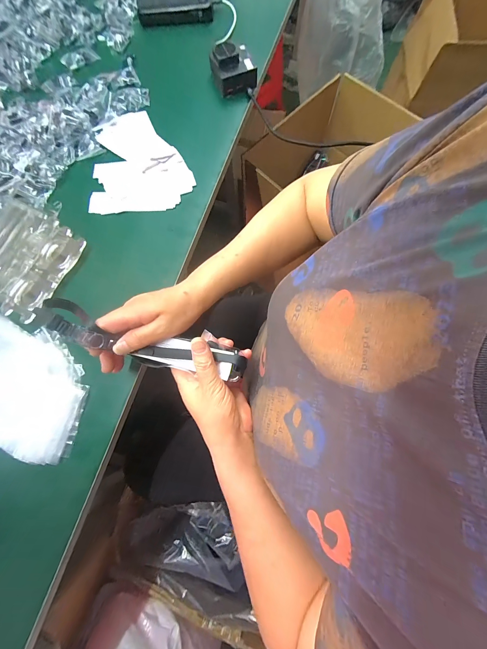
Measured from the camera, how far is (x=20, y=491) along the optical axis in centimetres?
51.3

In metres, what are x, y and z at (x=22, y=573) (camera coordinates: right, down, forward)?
(-0.384, 0.433, 0.444)

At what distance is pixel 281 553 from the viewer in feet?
0.853

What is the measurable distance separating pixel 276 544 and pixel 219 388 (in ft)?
0.552

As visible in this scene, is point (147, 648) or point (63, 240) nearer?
point (63, 240)

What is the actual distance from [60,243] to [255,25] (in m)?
0.867

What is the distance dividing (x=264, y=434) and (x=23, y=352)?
383 mm

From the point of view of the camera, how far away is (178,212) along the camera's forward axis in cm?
44.2

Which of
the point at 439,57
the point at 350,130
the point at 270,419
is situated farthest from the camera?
the point at 439,57

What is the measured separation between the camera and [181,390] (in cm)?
30.9

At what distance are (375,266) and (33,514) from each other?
2.441 ft

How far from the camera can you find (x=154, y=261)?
476mm

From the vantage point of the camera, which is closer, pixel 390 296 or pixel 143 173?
pixel 390 296

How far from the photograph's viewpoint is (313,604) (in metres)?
0.247

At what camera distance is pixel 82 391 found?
364mm

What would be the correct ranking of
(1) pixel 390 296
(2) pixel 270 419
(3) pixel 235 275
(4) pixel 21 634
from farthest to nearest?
(4) pixel 21 634, (3) pixel 235 275, (2) pixel 270 419, (1) pixel 390 296

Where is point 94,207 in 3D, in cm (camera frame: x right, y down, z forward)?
(-26.1, -20.5, 44.7)

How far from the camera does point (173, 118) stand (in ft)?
1.564

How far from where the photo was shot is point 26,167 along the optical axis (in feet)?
1.472

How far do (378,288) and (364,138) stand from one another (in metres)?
0.996

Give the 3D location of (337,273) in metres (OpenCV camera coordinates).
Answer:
(0.080, -0.044, 0.217)

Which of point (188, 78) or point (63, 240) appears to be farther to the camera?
point (188, 78)
